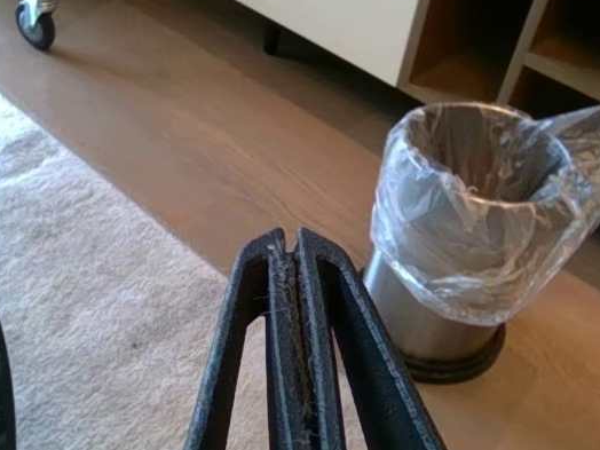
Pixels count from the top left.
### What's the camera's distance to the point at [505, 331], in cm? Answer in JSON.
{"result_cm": 106.7}

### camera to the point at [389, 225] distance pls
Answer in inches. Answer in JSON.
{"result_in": 35.6}

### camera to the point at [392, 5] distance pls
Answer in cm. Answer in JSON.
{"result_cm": 128.4}

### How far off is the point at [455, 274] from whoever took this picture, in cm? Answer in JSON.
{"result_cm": 85.4}

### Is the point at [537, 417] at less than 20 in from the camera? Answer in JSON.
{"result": false}

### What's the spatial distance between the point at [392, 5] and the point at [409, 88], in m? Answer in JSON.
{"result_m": 0.142}

